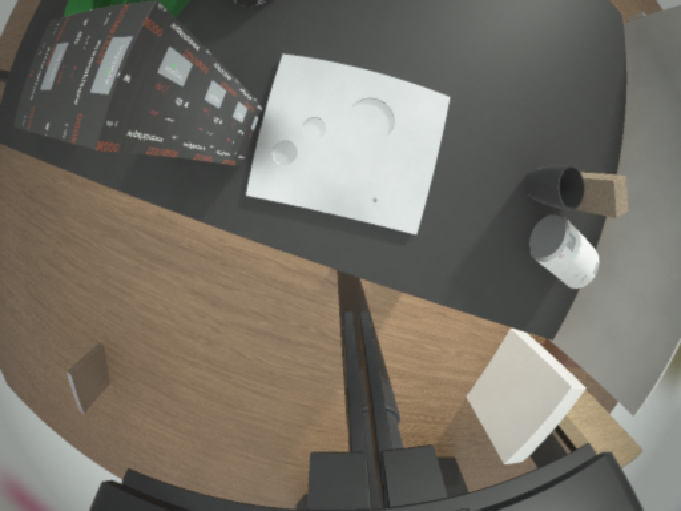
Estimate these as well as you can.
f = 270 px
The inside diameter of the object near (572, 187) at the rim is 5.1 cm.
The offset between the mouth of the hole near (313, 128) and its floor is 0.4 cm.
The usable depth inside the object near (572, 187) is 7.3 cm.
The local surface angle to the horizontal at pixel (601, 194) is 90 deg.
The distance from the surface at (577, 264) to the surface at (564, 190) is 10.1 cm.
